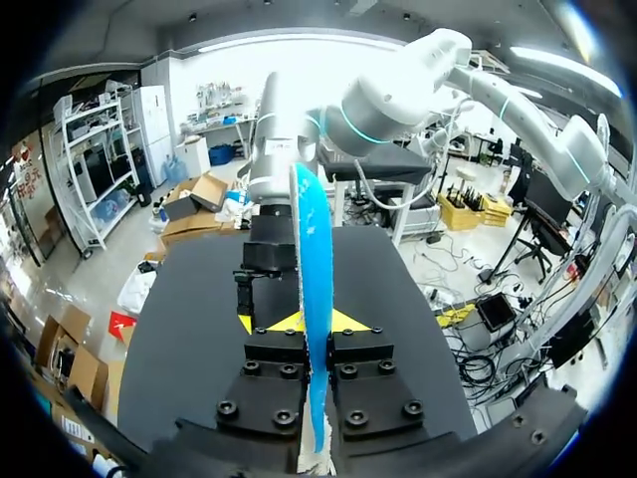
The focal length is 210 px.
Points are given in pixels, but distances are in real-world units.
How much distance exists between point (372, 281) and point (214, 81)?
194.96 inches

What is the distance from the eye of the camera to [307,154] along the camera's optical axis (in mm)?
262

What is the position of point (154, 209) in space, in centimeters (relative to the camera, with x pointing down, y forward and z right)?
(-20.7, 139.2, -142.6)

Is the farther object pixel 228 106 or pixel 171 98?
pixel 228 106

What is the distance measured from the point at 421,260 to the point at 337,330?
1.717 metres

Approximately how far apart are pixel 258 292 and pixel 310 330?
39.2cm

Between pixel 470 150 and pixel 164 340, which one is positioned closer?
pixel 164 340

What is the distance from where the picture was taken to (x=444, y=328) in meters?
1.024

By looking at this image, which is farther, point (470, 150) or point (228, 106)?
point (470, 150)

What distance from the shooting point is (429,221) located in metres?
1.707

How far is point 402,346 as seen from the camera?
0.334m

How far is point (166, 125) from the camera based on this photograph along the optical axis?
2831 mm

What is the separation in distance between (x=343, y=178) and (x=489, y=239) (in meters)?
1.877

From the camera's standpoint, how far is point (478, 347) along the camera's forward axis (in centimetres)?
74.4

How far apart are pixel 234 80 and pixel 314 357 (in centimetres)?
494.3

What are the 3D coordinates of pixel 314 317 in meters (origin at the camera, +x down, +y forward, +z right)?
(0.034, 0.081, -0.003)

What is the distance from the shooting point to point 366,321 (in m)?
0.384

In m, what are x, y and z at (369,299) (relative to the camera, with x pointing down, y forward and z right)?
(0.140, 0.426, 0.105)

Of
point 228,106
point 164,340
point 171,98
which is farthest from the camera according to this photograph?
point 228,106

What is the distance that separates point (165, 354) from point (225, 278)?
0.242 m

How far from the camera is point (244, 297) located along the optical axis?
0.278 metres

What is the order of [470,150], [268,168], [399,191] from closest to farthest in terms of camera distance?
1. [268,168]
2. [399,191]
3. [470,150]

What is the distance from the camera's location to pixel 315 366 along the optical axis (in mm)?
88
